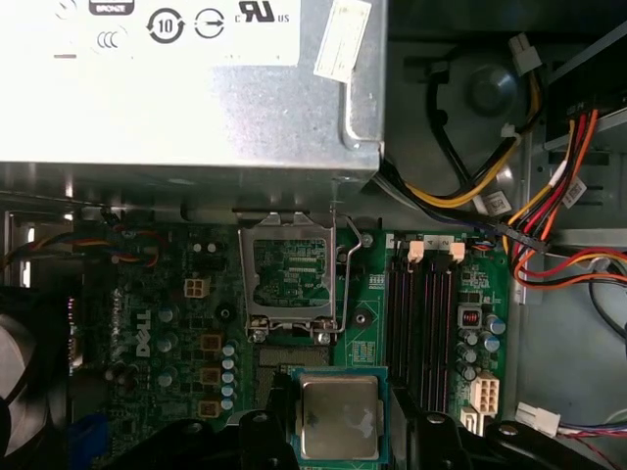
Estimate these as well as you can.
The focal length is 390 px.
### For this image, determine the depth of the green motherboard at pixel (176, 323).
214 mm.

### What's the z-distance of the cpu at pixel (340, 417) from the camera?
147 mm.

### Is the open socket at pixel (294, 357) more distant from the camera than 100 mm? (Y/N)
Y.

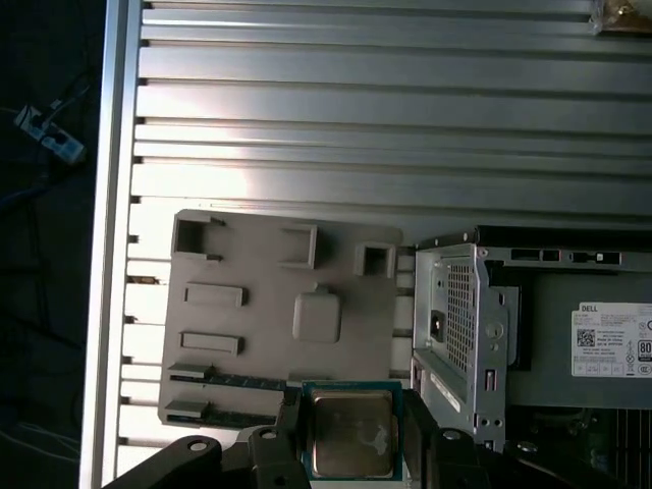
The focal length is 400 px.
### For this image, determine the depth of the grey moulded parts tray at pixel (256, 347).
385 mm.

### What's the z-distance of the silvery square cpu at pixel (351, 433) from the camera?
148 mm.

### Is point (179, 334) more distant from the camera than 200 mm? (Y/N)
Y.

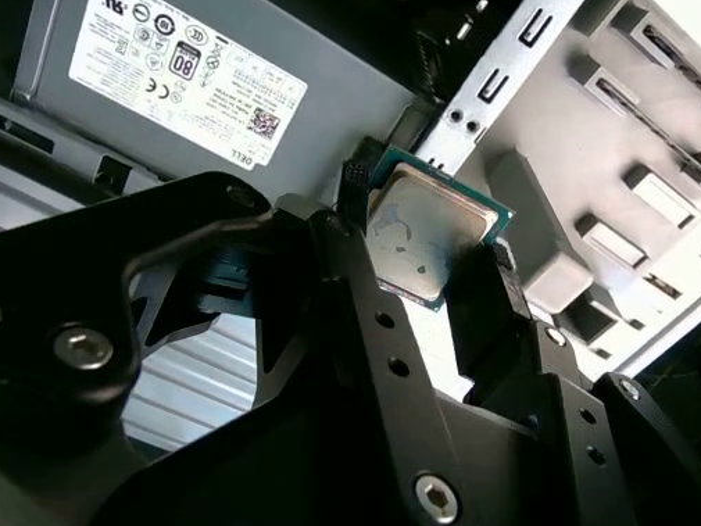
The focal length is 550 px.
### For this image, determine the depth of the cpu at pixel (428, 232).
144 mm.

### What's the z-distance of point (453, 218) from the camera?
142 mm.

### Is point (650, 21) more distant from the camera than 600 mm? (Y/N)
N.

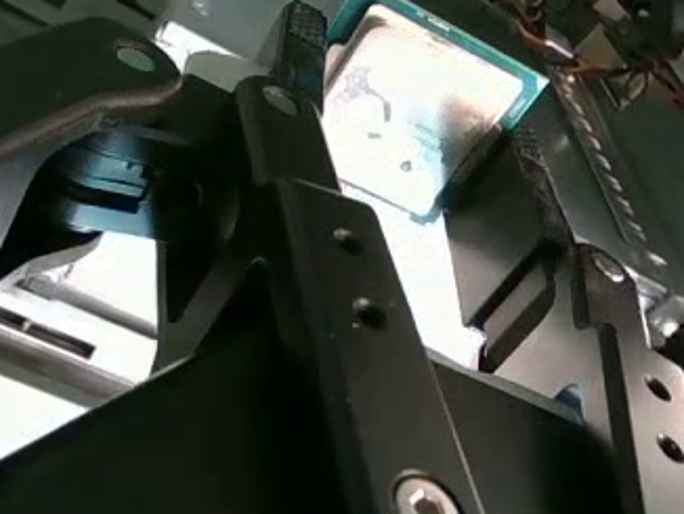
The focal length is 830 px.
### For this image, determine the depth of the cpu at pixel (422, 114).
143 mm.

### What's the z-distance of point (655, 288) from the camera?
207 mm.

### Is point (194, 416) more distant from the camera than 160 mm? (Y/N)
N.

